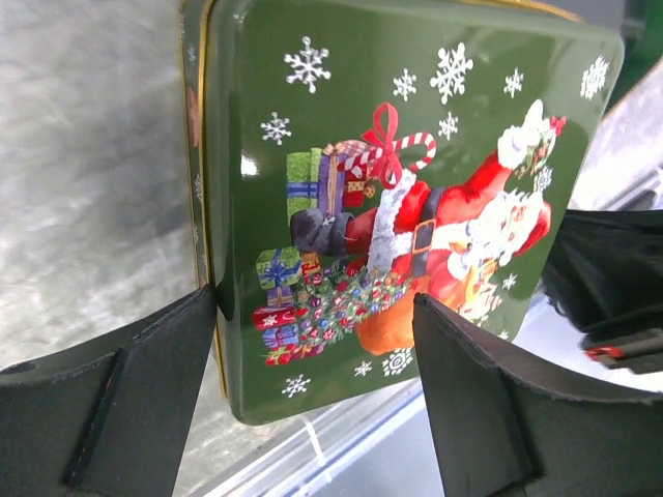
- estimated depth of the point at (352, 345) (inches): 6.8
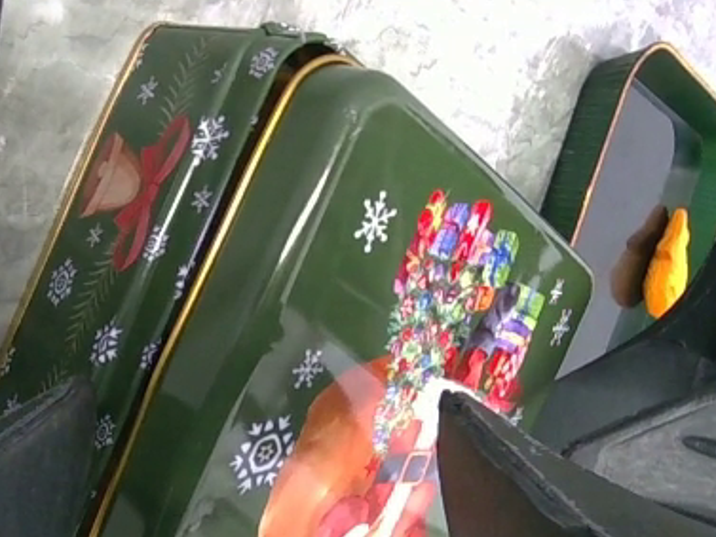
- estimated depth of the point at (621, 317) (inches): 17.7
